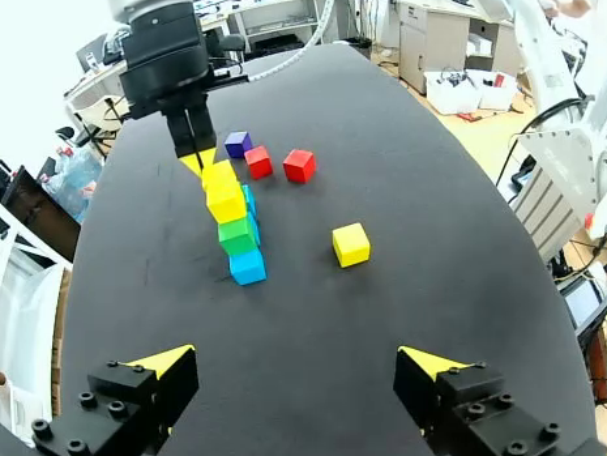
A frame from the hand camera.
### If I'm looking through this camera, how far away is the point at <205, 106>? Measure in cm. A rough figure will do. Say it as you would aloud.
twenty-five centimetres

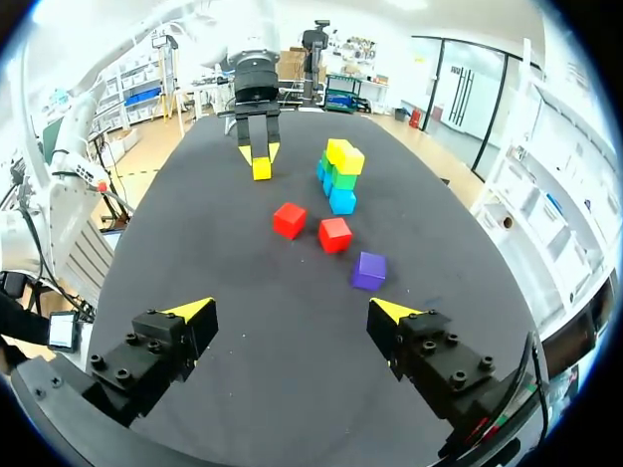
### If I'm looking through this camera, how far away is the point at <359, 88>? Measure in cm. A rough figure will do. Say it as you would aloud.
three hundred sixty-nine centimetres

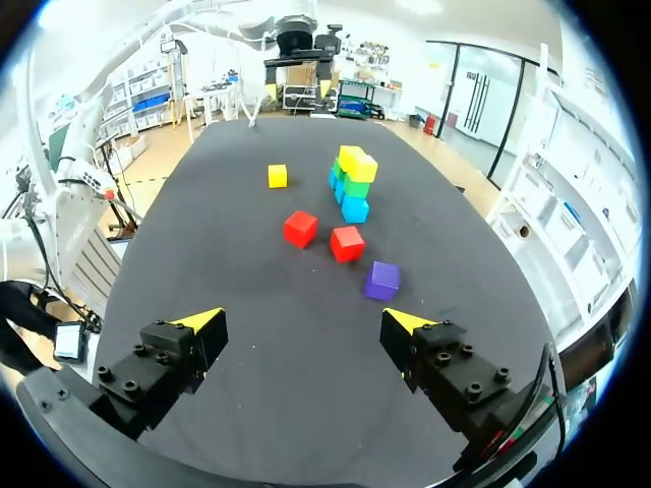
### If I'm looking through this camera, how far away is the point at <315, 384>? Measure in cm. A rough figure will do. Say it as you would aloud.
fifteen centimetres

